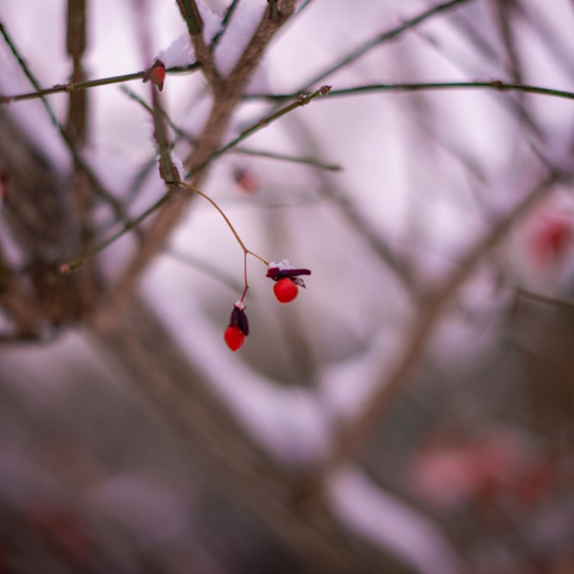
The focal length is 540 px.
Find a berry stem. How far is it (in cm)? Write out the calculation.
Pixel: (227, 222)
Opposite edges: (185, 181), (268, 266)
Size in the image = sqrt((268 - 185)^2 + (266 - 181)^2) = 119 px
Actual size ≈ 3.0 cm
Depth = focal length * actual size / size in the image = 540 * 3.0 / 119 = 13.6 cm
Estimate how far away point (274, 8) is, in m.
0.134
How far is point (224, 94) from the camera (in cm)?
15.5
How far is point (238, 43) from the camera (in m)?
0.145
